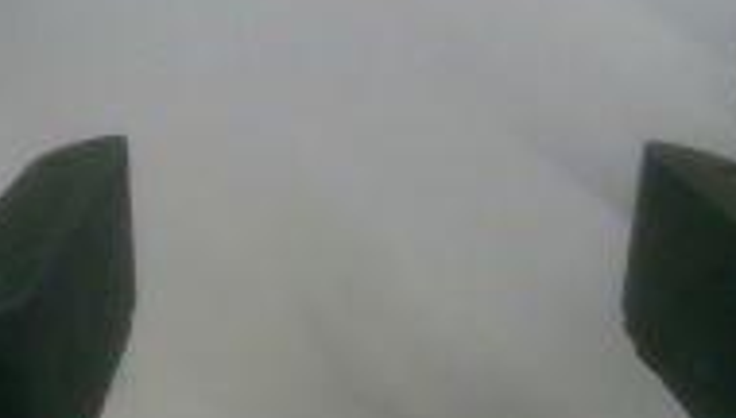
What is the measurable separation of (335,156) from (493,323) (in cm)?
5.5

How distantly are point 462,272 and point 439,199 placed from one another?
19 mm

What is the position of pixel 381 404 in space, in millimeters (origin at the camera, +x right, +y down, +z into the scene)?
(2, 39, 173)

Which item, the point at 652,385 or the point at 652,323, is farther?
the point at 652,385

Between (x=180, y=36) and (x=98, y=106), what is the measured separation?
0.030 metres

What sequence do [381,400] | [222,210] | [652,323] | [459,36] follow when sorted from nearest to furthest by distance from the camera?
[652,323], [381,400], [222,210], [459,36]

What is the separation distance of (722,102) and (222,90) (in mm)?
124

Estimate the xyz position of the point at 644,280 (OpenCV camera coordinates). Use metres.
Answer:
(0.030, 0.008, 0.096)

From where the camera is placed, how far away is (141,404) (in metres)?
0.173

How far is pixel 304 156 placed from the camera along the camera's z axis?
0.671 ft

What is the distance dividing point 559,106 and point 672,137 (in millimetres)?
27

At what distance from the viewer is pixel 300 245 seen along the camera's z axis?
19.2 cm

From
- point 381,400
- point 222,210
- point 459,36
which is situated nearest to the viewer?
point 381,400

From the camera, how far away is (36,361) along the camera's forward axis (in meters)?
0.062

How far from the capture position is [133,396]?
17.4 centimetres

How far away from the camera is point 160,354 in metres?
0.179

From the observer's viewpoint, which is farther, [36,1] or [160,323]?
[36,1]

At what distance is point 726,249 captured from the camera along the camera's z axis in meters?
0.083

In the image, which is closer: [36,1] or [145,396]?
[145,396]

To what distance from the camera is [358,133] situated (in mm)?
208

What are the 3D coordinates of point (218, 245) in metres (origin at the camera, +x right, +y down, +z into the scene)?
(-0.034, 0.008, 0.192)

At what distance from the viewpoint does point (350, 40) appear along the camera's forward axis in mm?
224

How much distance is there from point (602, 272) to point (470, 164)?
39mm
